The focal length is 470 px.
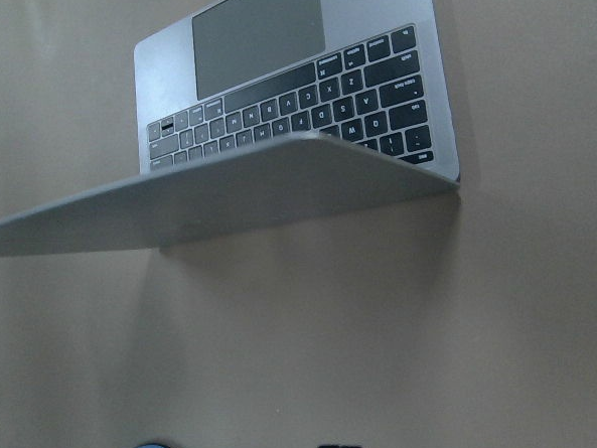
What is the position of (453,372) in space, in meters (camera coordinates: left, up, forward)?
(-0.103, -0.099, 0.310)

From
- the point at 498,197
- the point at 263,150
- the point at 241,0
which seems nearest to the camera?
the point at 263,150

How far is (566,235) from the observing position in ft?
0.925

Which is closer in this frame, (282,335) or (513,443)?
(513,443)

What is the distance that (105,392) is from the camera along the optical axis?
487 millimetres

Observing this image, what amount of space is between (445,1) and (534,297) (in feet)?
0.696

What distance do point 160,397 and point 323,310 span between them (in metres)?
0.198

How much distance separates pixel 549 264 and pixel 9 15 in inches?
28.91

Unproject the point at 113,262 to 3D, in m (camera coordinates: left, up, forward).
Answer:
(0.196, -0.041, 0.495)

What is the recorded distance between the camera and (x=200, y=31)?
43.9cm

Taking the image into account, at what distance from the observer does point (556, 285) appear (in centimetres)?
28.3

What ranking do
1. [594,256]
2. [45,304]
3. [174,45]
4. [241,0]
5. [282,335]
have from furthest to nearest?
1. [45,304]
2. [174,45]
3. [241,0]
4. [282,335]
5. [594,256]

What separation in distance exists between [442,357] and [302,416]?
12.3 cm

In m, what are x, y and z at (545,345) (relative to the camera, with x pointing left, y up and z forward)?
(-0.151, -0.074, 0.284)

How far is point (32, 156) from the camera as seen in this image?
590mm

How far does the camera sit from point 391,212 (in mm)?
340

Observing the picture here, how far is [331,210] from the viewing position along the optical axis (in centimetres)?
33.9

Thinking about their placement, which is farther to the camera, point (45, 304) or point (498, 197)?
point (45, 304)

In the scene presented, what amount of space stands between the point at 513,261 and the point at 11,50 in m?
0.682

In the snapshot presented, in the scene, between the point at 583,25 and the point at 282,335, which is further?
the point at 282,335

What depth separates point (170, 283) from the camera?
1.474ft

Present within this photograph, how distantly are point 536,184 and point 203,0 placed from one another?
349 millimetres

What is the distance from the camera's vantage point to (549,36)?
0.294 meters
